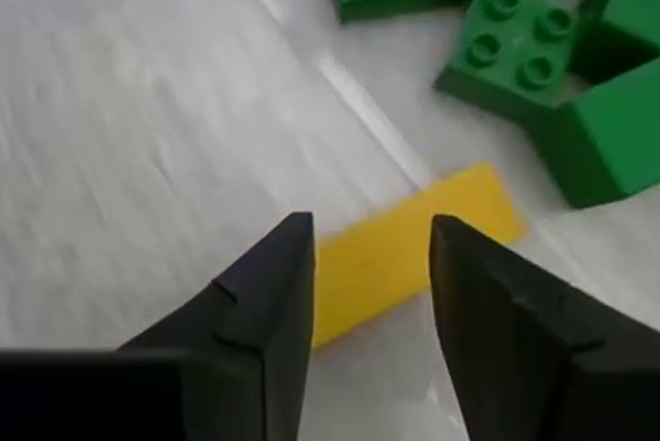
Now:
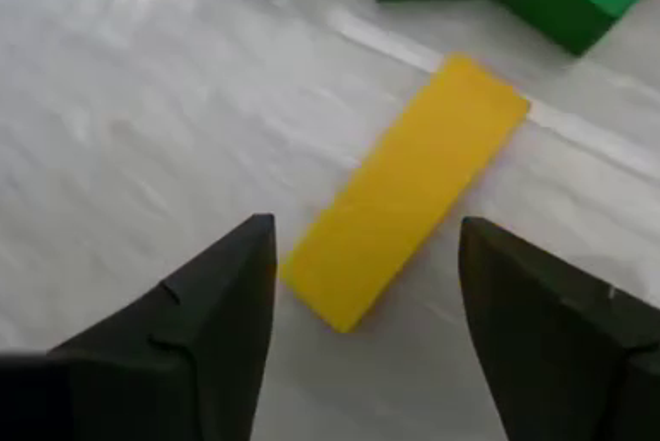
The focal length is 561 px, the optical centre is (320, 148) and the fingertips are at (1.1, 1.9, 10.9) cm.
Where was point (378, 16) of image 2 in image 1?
[427, 98]
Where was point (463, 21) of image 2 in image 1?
[496, 137]
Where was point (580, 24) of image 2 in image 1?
[588, 185]
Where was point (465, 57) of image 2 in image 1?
[487, 167]
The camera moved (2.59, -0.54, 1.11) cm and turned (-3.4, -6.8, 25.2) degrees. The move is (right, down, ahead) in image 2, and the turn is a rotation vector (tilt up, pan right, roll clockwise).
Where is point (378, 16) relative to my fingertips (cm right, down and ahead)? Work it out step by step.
In image 1: (427, 98)
Lens distortion: small
Without the rotation = (427, 98) rotated by (3.4, 6.8, -25.2) degrees = (457, 6)
Parallax in x = 457 − 378 = 79 px
Pixels from centre = 457 − 320 = 137 px
Depth = (focal length × move right − pixels from centre × move ahead) / parallax = (561 × 2.59 − 137 × 1.11) / 79 = (1452.99 − 152.07) / 79 = 1300.92 / 79 = 16.5 cm
Right of the camera = (x − centre x) × depth / focal length = (378 − 320) × 16.5 / 561 = 1.7 cm
Down from the camera = (y − centre y) × depth / focal length = (16 − 148) × 16.5 / 561 = -3.9 cm
From the fingertips = (right, down, depth) − fingertips = (1.7, -3.9, 16.5) − (1.1, 1.9, 10.9) = (0.6, -5.8, 5.6) cm
If I closed now, would that point be between the fingertips? no
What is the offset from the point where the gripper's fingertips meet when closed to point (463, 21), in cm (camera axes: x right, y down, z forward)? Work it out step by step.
In image 1: (496, 137)
Lens distortion: small
Without the rotation = (496, 137) rotated by (3.4, 6.8, -25.2) degrees = (541, 11)
Parallax in x = 541 − 463 = 78 px
Pixels from centre = 541 − 320 = 221 px
Depth = (focal length × move right − pixels from centre × move ahead) / parallax = (561 × 2.59 − 221 × 1.11) / 78 = (1452.99 − 245.31) / 78 = 1207.68 / 78 = 15.5 cm
Right of the camera = (x − centre x) × depth / focal length = (463 − 320) × 15.5 / 561 = 4.0 cm
Down from the camera = (y − centre y) × depth / focal length = (21 − 148) × 15.5 / 561 = -3.5 cm
From the fingertips = (right, down, depth) − fingertips = (4.0, -3.5, 15.5) − (1.1, 1.9, 10.9) = (2.9, -5.4, 4.6) cm
If I closed now, would that point be between the fingertips? no
